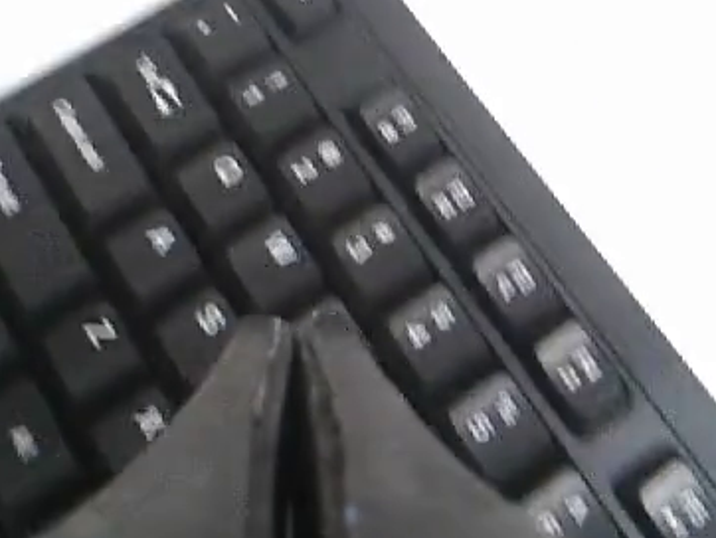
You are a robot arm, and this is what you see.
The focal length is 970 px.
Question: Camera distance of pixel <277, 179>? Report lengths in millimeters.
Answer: 196mm

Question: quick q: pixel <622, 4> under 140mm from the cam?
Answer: No

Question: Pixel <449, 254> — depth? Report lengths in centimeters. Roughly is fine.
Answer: 20cm

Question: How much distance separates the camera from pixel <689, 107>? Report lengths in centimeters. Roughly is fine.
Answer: 24cm

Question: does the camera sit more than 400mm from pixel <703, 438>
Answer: No

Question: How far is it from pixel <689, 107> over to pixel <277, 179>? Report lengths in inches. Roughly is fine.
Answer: 4in

